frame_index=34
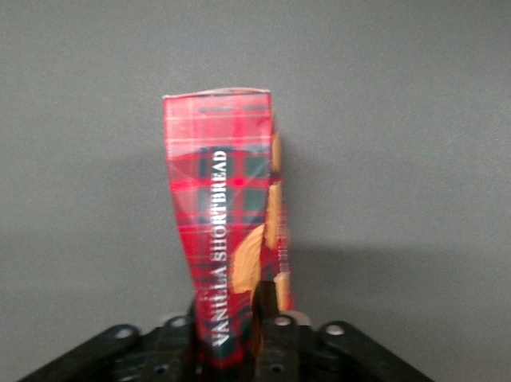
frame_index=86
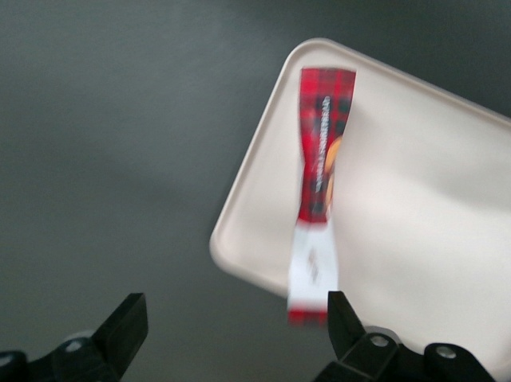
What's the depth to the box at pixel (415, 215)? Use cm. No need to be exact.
34 cm
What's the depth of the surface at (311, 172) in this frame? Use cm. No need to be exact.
24 cm
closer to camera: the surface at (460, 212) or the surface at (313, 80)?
The surface at (313, 80)
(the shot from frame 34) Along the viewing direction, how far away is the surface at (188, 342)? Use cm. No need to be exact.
10 cm
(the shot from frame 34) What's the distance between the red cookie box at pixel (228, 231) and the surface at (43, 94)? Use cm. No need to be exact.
19 cm
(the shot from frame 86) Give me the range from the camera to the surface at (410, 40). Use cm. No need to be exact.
31 cm
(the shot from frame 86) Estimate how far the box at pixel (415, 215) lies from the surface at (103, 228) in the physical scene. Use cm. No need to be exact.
36 cm
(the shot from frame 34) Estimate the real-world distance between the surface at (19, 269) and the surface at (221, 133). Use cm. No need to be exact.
20 cm
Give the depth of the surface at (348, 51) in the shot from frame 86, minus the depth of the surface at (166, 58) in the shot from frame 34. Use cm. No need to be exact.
10 cm
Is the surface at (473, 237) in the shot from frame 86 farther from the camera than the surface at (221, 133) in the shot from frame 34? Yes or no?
Yes
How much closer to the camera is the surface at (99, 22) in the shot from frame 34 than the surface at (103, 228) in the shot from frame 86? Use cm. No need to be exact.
17 cm
